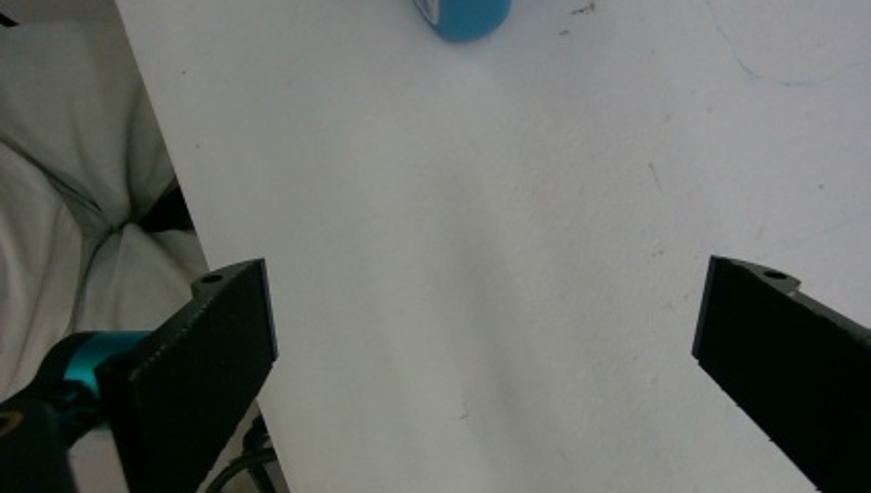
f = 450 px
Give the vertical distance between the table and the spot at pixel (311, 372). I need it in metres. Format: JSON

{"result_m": 0.000}

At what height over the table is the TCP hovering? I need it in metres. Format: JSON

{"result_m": 0.121}

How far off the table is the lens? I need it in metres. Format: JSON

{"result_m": 0.234}

